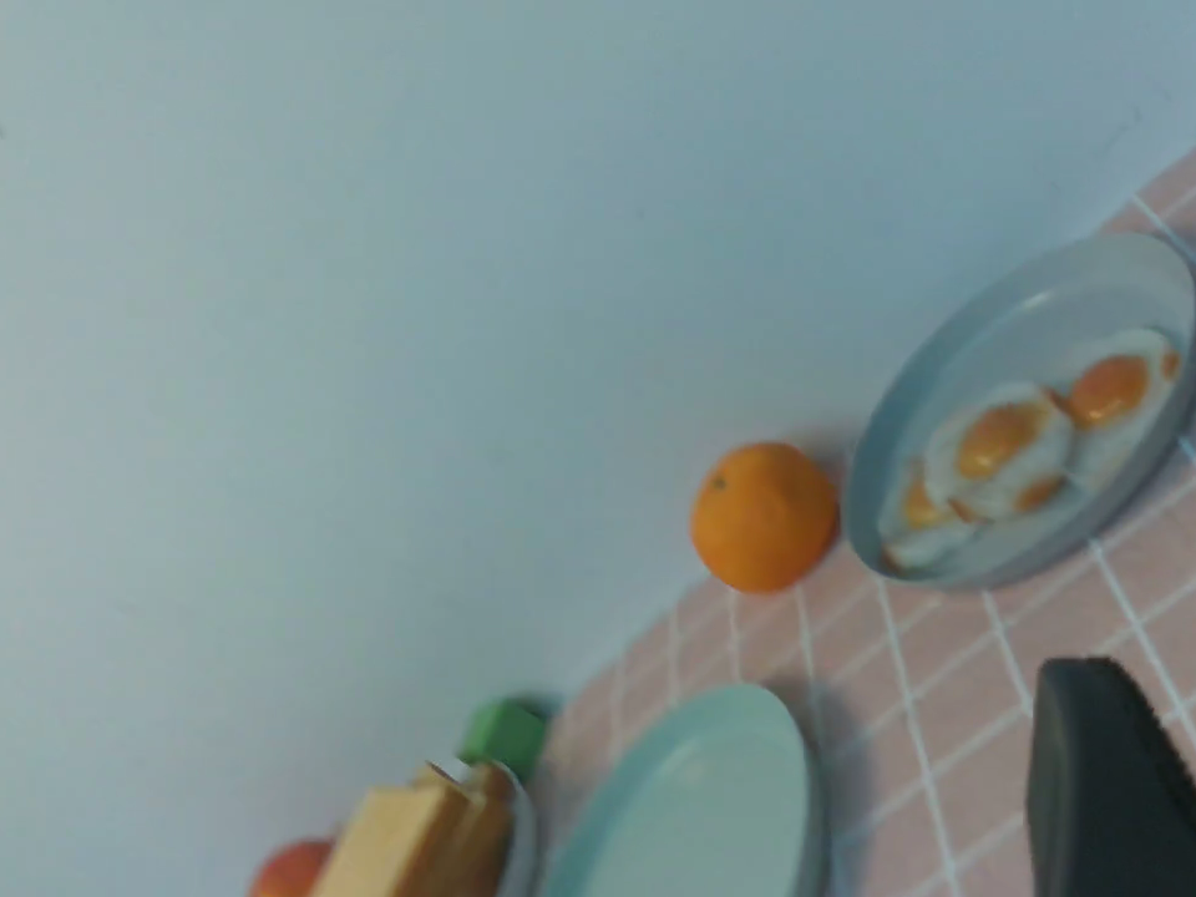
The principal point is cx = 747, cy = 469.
**Question:** Give three numbers, x, y, z, in metres: the position of the fried egg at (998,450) relative to the camera, with axes x right, y down, z forward.
**Answer:** (0.104, -0.008, 0.468)

